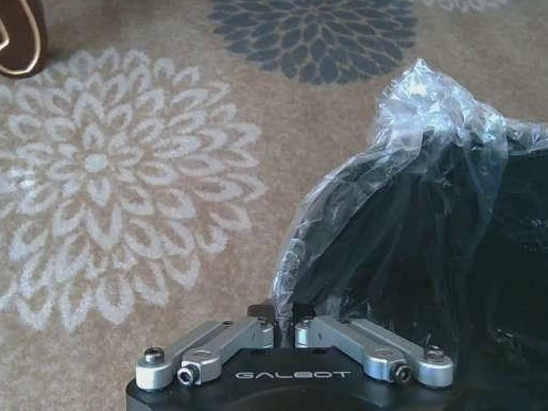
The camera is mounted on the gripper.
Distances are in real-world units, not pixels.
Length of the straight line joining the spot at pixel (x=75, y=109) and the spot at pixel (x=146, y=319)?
Approx. 33.3 centimeters.
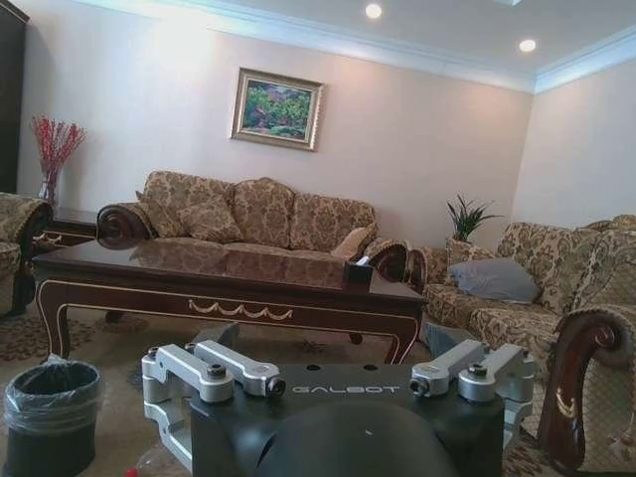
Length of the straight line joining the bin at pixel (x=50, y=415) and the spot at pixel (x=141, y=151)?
Approx. 294.9 centimeters.
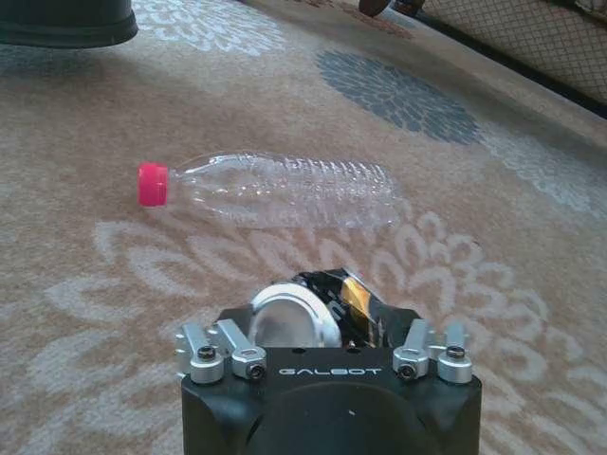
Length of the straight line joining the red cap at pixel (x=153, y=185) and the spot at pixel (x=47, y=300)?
Approx. 9.9 centimeters.
